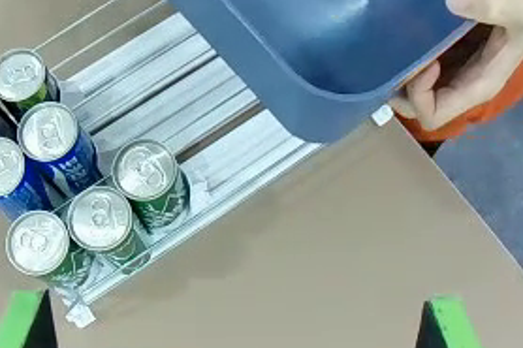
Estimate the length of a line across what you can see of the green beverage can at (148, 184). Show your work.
Physical size ≈ 4.8 cm
Edge pixels: (127, 199), (178, 166)
Size in pixels = √((178 - 127)² + (199 - 166)²) = 61 px
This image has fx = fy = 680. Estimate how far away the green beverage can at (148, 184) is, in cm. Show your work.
Distance = focal length · physical size / size in pixels = 680 · 4.8 / 61 = 53.5 cm
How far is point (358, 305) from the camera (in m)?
0.626
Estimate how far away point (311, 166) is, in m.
0.674
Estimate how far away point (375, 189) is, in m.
0.665
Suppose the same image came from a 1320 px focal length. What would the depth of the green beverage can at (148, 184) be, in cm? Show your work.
Distance = focal length · physical size / size in pixels = 1320 · 4.8 / 61 = 103.9 cm
